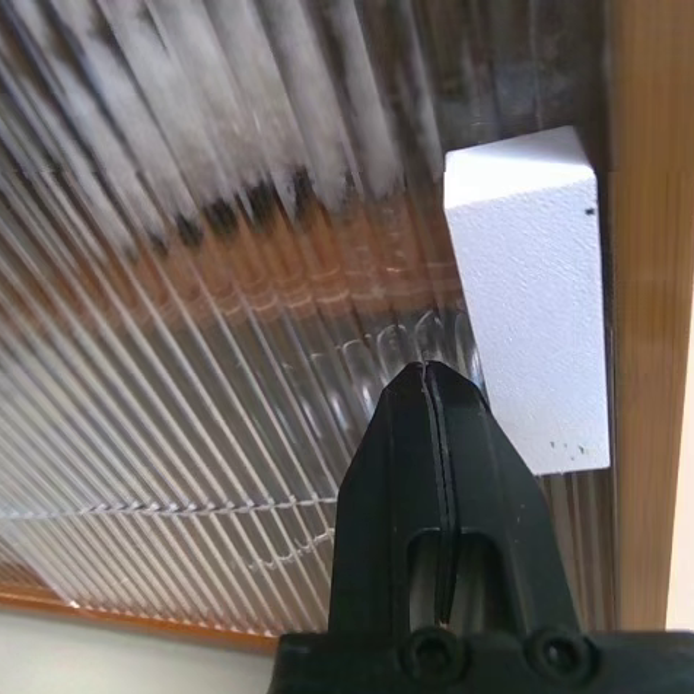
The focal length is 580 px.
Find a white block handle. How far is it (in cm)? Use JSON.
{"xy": [532, 292], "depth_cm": 8.0}
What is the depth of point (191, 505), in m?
0.16
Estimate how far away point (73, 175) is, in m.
0.10
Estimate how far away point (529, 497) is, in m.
0.07
